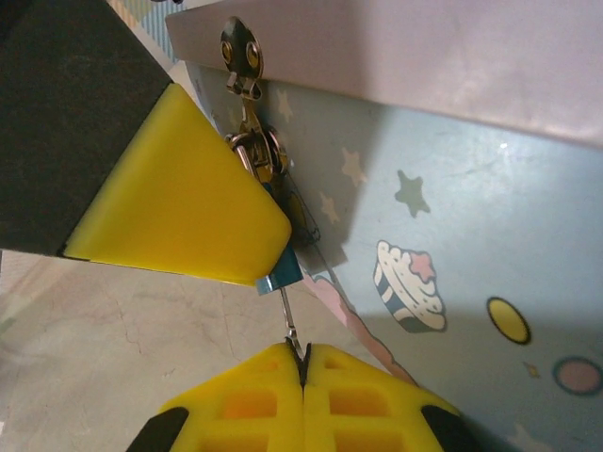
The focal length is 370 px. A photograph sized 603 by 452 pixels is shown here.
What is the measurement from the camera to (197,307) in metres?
0.25

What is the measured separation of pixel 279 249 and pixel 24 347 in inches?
15.50

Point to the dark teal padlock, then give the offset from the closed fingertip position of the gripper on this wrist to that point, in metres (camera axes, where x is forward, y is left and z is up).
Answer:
(280,271), offset (-0.003, 0.006, 0.024)

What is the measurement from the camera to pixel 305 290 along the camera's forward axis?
0.689 ft

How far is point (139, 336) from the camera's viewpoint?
0.881ft

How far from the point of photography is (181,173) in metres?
0.07

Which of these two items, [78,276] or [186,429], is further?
[78,276]

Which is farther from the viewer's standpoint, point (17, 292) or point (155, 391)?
point (17, 292)

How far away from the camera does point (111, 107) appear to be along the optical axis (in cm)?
6.6

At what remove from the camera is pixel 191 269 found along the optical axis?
75 millimetres

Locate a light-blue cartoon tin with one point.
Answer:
[453, 189]

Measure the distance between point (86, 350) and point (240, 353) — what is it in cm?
16.5

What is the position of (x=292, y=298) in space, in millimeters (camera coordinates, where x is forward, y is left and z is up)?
(212, 3, -41)

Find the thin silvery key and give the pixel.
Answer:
[287, 316]

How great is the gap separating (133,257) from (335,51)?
50 mm

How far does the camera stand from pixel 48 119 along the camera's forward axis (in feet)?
0.20

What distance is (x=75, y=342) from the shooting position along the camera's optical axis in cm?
31.1

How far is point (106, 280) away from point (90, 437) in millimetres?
143

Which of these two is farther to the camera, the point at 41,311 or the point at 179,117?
the point at 41,311

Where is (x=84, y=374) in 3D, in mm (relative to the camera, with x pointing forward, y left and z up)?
(279, 162, -112)
